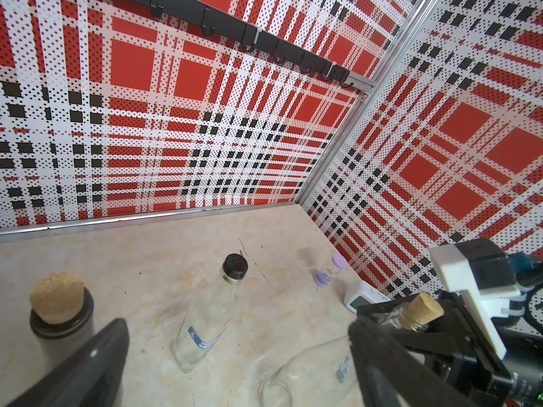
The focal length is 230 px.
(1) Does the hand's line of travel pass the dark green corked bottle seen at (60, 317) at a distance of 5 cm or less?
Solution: Nope
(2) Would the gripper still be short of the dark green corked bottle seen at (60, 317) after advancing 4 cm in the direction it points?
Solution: Nope
